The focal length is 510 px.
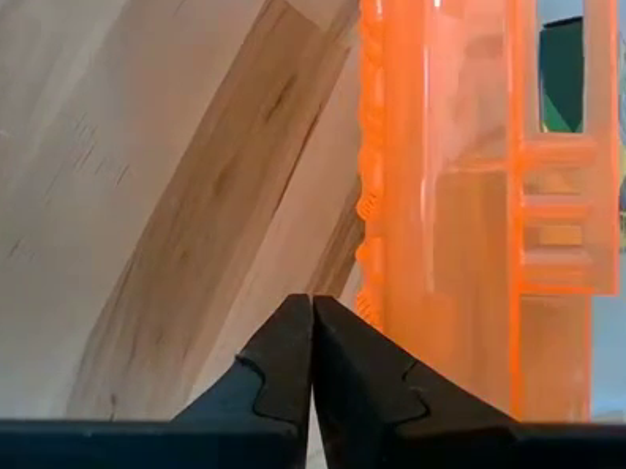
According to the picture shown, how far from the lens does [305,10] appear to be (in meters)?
0.220

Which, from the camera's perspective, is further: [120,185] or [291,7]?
[291,7]

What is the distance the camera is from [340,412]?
7.9cm

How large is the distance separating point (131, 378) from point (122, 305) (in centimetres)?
2.7

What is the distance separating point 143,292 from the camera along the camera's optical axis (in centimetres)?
18.4

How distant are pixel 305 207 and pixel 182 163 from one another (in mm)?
56

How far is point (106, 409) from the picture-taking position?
17.8 centimetres

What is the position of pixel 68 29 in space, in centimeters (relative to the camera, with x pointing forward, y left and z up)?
(17.2, 8.6, 7.2)

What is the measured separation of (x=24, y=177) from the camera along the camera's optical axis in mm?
165

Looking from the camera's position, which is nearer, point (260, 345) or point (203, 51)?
point (260, 345)

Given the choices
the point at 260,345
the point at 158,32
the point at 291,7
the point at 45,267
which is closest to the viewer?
the point at 260,345

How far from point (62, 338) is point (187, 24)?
126mm

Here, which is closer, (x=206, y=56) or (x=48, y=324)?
(x=48, y=324)

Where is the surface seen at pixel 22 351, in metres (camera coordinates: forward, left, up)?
(0.164, 0.097, -0.039)

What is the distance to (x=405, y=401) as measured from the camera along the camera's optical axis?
64 millimetres

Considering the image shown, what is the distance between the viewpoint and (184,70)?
193 millimetres

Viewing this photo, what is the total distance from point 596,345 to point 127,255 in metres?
0.278

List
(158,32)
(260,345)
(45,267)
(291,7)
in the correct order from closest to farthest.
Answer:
(260,345), (45,267), (158,32), (291,7)

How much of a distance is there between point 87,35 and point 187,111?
0.043 meters

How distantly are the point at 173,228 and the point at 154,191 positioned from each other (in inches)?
0.60

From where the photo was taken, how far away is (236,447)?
34 millimetres

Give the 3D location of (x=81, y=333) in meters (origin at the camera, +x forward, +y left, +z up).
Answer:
(0.173, 0.081, -0.035)

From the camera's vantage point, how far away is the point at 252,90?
0.207 m
